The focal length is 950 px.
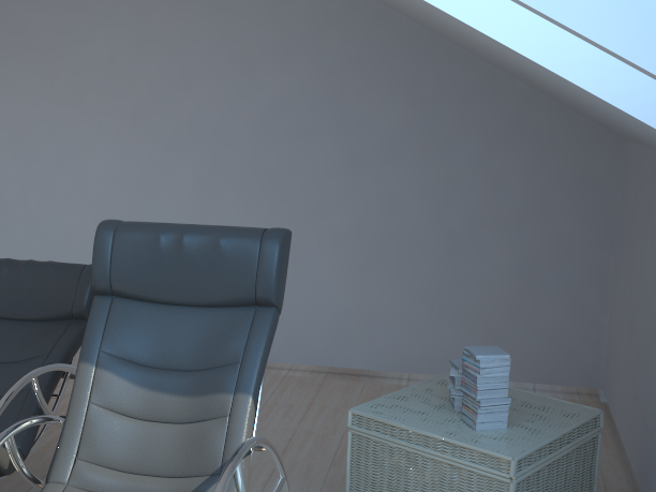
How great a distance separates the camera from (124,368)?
3.38 meters

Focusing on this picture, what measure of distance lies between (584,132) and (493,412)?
2.43m

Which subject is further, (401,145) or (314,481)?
(401,145)

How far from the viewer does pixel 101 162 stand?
5996 millimetres

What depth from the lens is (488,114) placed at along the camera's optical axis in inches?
219

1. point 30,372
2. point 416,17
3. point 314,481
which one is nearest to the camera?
point 30,372

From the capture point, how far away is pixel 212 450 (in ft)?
10.4

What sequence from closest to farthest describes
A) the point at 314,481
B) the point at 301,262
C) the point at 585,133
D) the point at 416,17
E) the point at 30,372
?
the point at 30,372
the point at 314,481
the point at 416,17
the point at 585,133
the point at 301,262

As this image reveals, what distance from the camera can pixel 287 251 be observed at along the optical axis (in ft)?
11.6

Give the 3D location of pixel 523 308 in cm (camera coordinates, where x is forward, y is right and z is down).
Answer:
(572, 115, 37)

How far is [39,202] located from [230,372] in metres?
3.28

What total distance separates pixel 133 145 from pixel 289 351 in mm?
1631

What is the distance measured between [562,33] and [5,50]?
14.1ft

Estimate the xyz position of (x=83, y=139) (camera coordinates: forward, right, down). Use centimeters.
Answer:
(599, -156, -68)

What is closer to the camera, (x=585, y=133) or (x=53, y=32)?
(x=585, y=133)

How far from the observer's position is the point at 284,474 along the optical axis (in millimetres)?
3584

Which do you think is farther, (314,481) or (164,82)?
(164,82)

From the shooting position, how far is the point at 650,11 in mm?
1334

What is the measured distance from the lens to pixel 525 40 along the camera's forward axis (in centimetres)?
270

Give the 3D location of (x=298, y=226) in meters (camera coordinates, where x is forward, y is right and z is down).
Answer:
(5.86, -0.18, -0.12)

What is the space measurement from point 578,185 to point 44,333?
3128 mm

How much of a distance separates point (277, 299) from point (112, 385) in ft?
2.19

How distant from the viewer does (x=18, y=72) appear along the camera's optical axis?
5992 millimetres
